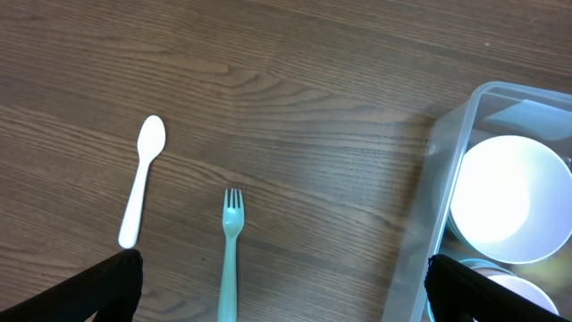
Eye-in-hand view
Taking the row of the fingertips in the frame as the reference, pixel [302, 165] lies above it.
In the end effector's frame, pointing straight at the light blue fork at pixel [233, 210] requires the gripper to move down.
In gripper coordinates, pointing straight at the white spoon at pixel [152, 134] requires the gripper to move down.
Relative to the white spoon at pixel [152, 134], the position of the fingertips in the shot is lower.
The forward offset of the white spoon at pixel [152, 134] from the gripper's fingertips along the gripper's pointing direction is 26 centimetres.
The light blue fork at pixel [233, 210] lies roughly 25 centimetres from the fingertips.
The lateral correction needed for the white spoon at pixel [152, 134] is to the left.
